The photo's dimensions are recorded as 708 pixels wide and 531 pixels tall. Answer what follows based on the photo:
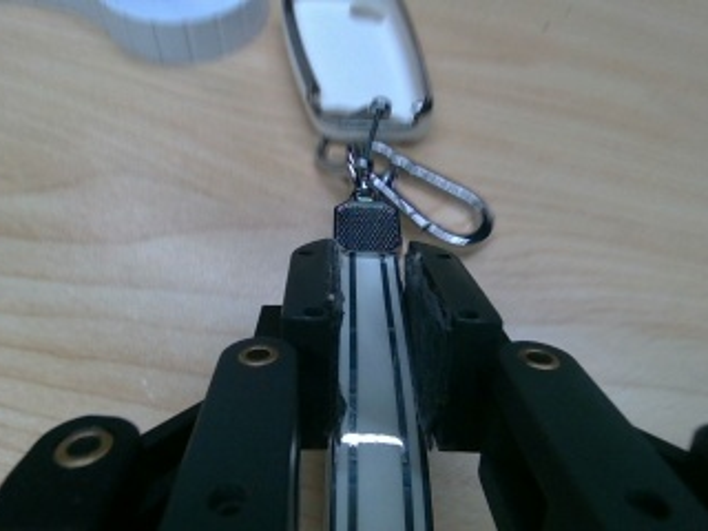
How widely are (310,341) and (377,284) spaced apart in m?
0.028

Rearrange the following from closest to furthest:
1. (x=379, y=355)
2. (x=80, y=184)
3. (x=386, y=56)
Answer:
1. (x=379, y=355)
2. (x=80, y=184)
3. (x=386, y=56)

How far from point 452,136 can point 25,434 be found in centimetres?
14.0

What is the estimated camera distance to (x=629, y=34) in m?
0.189

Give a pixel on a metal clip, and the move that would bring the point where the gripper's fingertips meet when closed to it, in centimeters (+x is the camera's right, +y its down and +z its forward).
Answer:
[436, 204], offset (2.1, -2.6, 2.9)

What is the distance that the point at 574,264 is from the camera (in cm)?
13.6

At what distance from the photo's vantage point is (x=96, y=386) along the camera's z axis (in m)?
0.107

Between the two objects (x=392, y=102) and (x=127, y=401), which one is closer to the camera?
(x=127, y=401)

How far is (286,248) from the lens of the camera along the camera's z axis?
0.129 m

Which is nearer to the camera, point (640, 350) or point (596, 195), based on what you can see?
point (640, 350)

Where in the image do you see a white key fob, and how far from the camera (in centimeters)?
(357, 60), 15.3 centimeters

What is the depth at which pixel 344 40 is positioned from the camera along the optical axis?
15.6cm

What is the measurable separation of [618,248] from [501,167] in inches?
1.61

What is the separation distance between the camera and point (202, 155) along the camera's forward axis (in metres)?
0.141

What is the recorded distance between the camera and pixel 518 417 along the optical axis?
6.6 cm

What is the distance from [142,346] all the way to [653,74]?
19.5 cm

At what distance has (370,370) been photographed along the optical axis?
87mm

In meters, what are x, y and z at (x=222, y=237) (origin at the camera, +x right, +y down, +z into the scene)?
(-0.036, -0.008, 0.129)

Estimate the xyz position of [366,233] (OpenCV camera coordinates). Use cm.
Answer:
(0.3, -0.7, 11.2)
